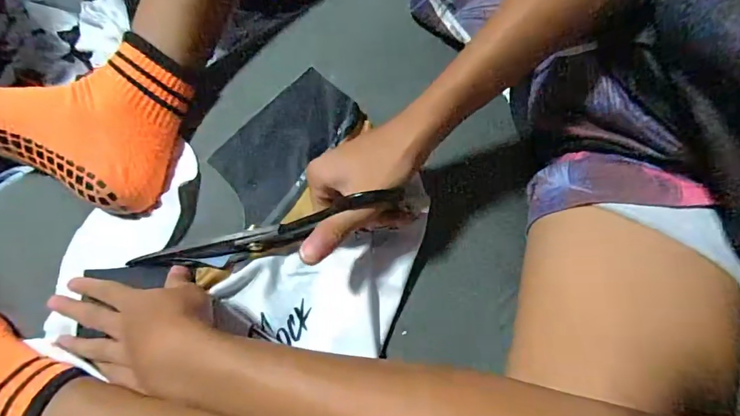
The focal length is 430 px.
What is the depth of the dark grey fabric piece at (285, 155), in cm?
39.1
